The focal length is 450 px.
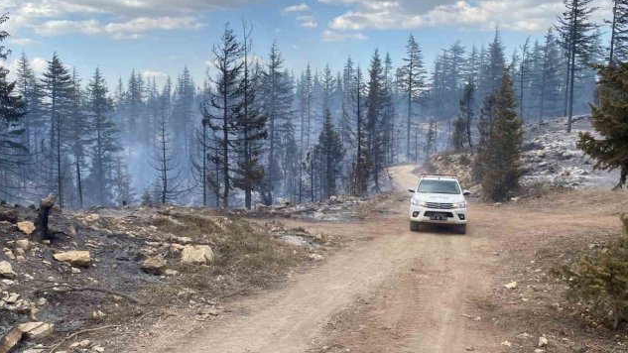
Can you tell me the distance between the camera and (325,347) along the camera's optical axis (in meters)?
6.12

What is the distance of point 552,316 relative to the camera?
685cm

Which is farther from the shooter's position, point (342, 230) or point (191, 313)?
point (342, 230)

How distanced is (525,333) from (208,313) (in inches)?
191

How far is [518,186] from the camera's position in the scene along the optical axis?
2708 centimetres

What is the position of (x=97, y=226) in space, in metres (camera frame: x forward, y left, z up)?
(11.14, 5.25, -1.22)

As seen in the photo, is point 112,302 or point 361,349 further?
point 112,302

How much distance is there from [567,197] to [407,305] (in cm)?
2052

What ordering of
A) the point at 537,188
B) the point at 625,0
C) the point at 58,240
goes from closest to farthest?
the point at 58,240 → the point at 537,188 → the point at 625,0

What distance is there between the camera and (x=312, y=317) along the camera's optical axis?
24.2 feet

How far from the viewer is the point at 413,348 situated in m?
6.00

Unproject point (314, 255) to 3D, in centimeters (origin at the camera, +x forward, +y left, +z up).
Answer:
(1209, -1, -211)

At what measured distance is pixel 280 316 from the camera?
743 cm

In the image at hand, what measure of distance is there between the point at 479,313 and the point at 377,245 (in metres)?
6.37

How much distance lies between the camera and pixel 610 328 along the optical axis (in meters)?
6.10

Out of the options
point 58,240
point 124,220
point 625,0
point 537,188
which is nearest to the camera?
point 58,240

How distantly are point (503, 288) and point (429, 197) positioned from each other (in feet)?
22.5

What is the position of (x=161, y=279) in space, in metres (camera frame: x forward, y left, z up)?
(8.85, 2.96, -1.99)

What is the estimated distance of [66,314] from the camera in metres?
6.82

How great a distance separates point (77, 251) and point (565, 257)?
10.4 meters

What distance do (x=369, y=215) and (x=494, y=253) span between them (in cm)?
913

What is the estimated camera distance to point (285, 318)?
7.34m

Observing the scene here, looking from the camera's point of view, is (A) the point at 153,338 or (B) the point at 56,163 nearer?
(A) the point at 153,338
